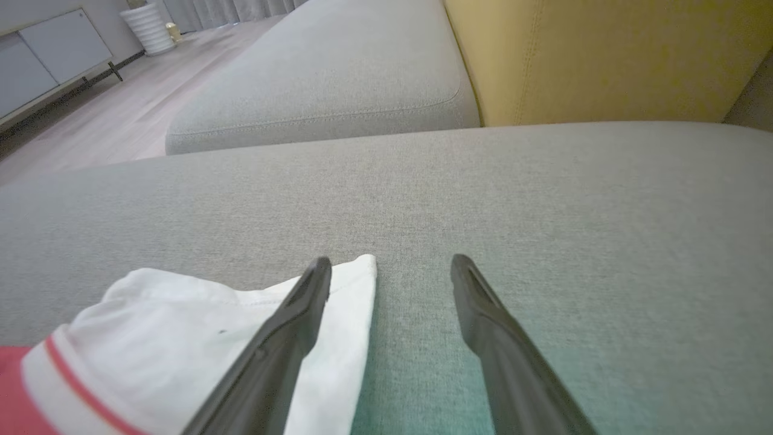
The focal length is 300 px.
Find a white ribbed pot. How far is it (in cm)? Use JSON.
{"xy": [143, 17], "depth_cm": 243.9}
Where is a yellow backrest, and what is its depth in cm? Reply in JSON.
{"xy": [572, 61], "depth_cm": 33.3}
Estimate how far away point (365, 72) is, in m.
0.489
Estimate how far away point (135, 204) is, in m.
0.274
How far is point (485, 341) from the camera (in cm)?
7.8
